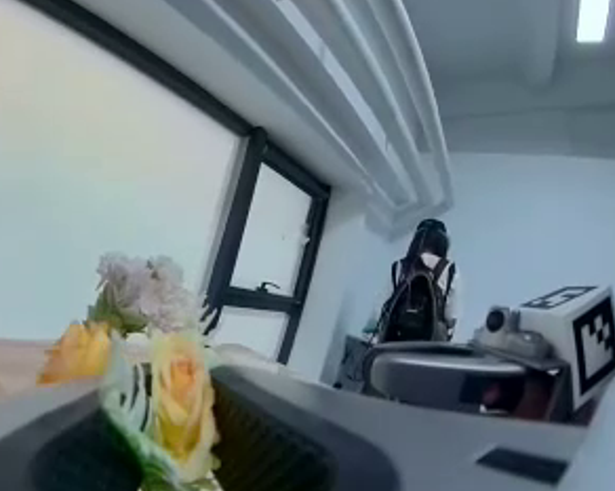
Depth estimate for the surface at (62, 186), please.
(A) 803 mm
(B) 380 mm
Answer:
(A) 803 mm
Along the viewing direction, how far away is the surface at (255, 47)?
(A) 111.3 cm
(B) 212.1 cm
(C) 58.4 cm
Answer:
(A) 111.3 cm
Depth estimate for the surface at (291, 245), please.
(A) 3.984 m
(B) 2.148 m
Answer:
(B) 2.148 m
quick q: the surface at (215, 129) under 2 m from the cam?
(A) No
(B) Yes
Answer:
(B) Yes
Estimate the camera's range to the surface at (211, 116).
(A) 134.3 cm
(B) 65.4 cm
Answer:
(A) 134.3 cm
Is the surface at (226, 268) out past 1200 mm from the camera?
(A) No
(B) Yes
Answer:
(B) Yes
